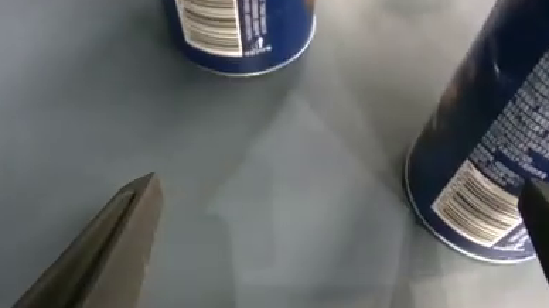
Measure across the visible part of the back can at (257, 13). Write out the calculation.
True size ≈ 5.7 cm
Edges: (167, 13), (314, 13)
Size in pixels = 314 − 167 = 147 px
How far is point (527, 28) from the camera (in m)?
0.101
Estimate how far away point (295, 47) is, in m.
0.192
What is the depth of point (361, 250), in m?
0.163
